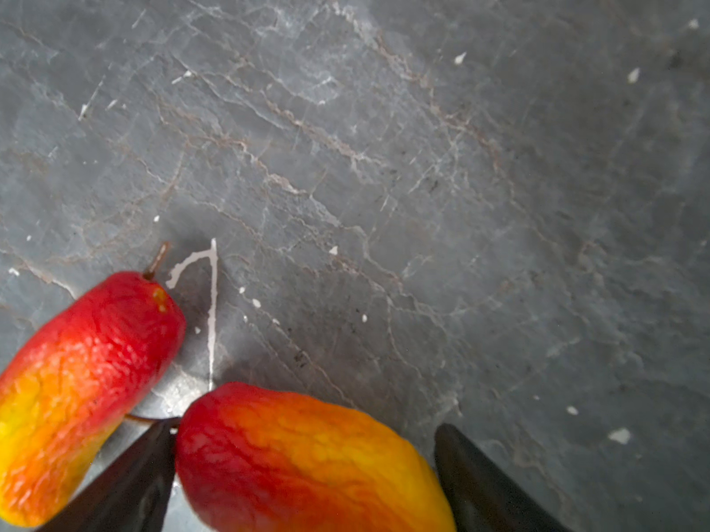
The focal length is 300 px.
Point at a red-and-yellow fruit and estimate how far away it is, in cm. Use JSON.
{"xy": [286, 462], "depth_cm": 7.1}
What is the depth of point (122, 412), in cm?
9.1
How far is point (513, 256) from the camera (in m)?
0.103
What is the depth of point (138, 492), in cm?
7.4
